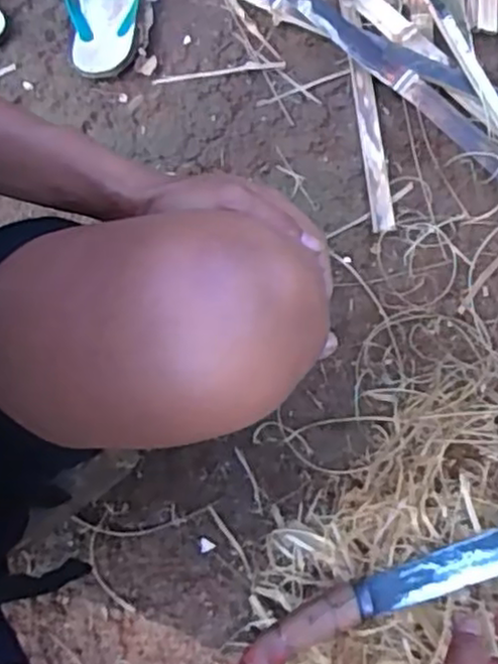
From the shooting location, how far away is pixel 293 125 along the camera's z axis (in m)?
0.834

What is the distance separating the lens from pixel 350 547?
2.318ft

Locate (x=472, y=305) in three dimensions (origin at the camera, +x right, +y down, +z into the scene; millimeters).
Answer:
(254, -30, 768)

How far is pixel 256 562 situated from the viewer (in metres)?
0.722

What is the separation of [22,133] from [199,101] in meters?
0.469

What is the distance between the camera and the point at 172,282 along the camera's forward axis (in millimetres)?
323

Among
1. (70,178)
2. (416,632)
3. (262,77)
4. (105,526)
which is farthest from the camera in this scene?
(262,77)

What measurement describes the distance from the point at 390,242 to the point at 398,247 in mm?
11

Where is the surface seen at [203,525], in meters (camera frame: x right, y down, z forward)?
(-0.044, 0.190, 0.734)

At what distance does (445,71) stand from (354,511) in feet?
1.733

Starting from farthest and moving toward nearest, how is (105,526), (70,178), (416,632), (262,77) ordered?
(262,77), (105,526), (416,632), (70,178)

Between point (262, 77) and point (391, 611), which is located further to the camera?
point (262, 77)

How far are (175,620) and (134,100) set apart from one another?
0.588m

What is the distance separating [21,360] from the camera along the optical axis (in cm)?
37.1

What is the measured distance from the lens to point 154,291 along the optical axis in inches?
12.82

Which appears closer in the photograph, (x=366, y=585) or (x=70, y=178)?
(x=70, y=178)

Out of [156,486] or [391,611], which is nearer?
[391,611]

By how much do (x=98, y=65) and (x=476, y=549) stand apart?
0.712 m

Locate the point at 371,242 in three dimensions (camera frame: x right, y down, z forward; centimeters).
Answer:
(14.1, -10.3, 77.5)

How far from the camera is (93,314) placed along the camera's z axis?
0.341m

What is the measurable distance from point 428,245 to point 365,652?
41.2 cm

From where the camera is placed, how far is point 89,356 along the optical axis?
0.342m

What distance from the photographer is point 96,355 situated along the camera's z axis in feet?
1.114
